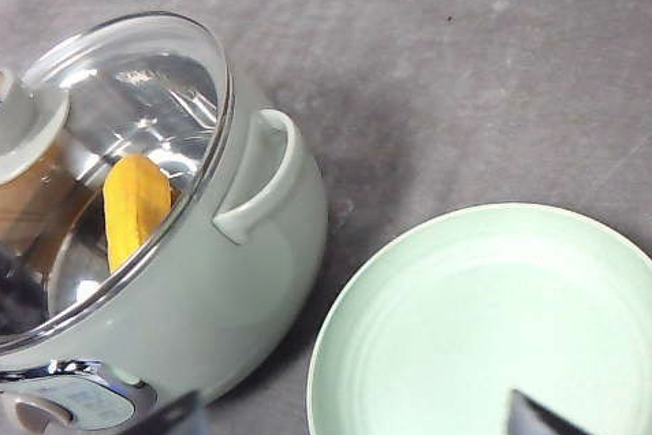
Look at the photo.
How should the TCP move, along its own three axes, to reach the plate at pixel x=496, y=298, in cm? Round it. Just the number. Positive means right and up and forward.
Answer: [+8, -6, +21]
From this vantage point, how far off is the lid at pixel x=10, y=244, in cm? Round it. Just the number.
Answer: 43
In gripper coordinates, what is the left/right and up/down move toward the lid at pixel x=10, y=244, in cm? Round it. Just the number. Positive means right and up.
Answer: [-24, -5]
